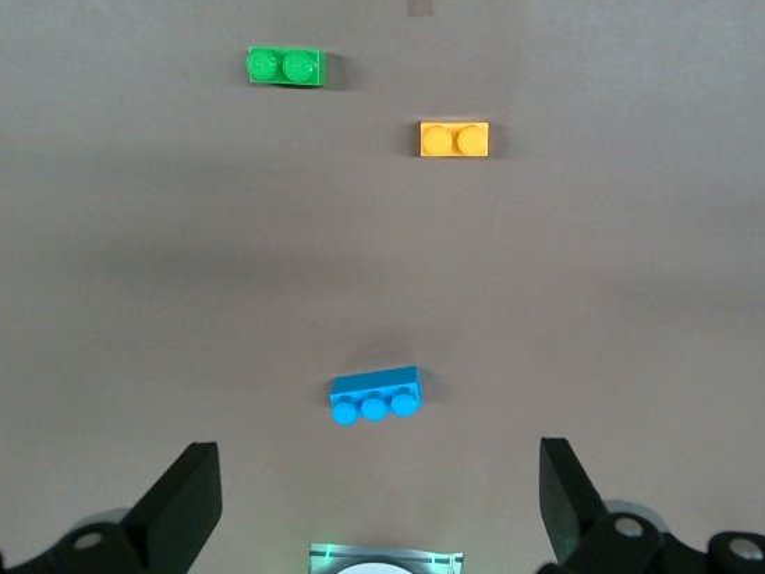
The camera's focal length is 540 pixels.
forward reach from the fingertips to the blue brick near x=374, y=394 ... 403 millimetres
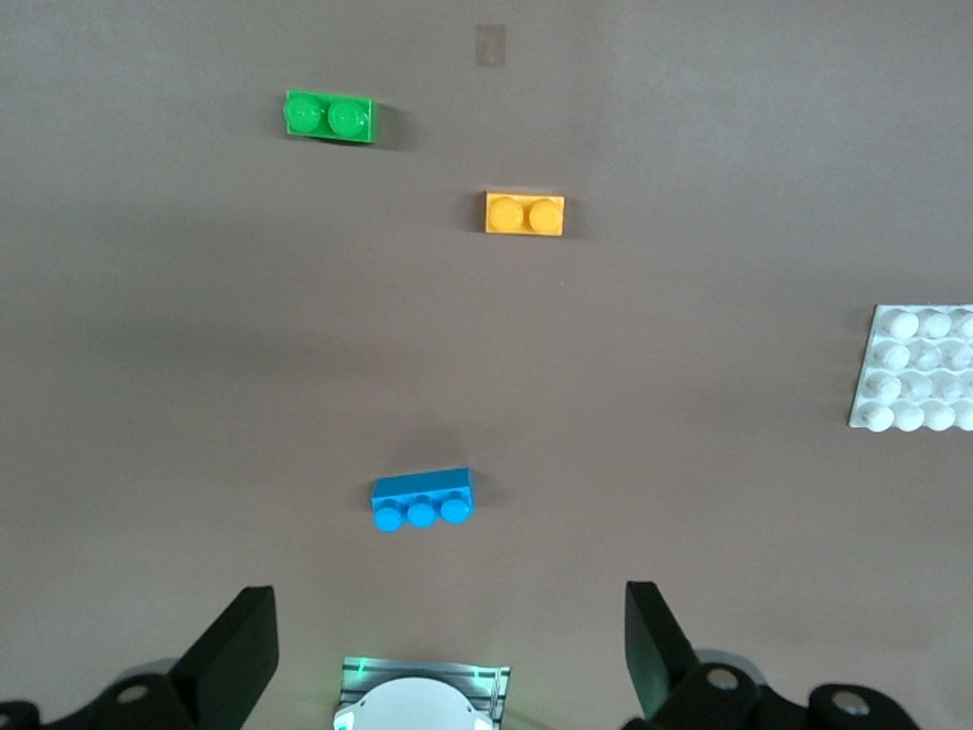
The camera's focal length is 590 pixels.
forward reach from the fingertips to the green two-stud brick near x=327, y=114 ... 292 millimetres
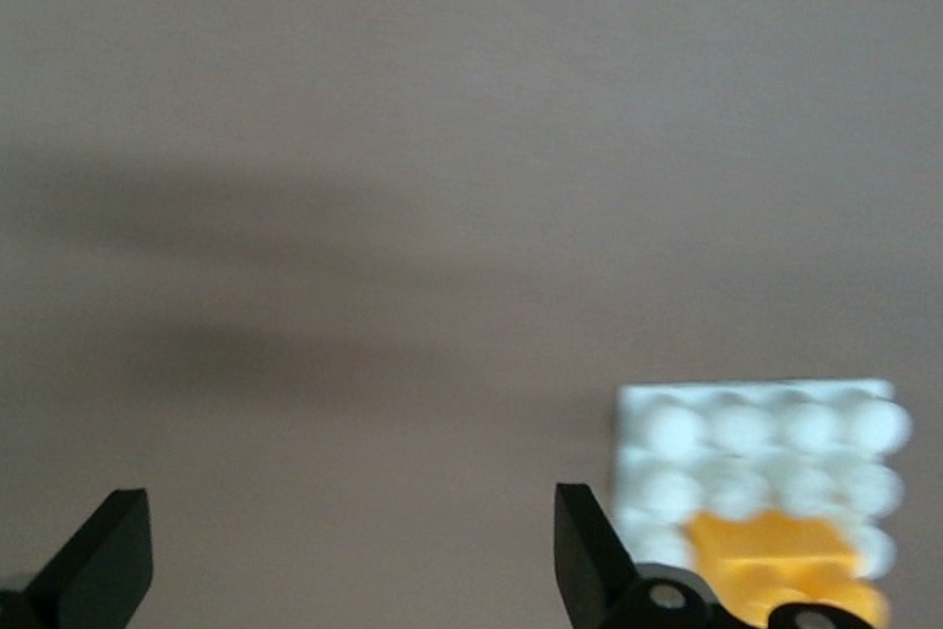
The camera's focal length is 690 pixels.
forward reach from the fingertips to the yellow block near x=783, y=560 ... 126 millimetres
